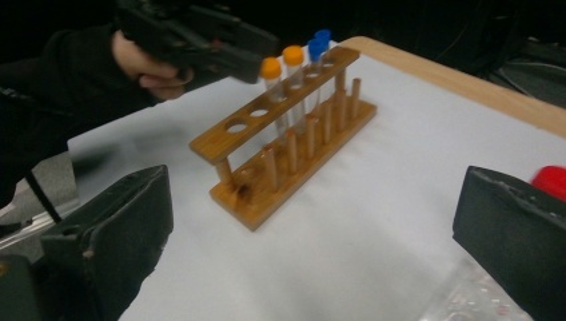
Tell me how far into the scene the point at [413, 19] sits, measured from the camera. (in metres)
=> About 1.380 metres
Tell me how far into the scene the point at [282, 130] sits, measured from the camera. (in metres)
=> About 0.333 metres
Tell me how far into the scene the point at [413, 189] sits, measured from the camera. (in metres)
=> About 0.306 metres
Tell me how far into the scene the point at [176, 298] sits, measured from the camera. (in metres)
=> About 0.247 metres
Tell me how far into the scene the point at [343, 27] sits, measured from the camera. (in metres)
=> About 1.498 metres
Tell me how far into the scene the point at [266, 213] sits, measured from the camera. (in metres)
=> About 0.290 metres
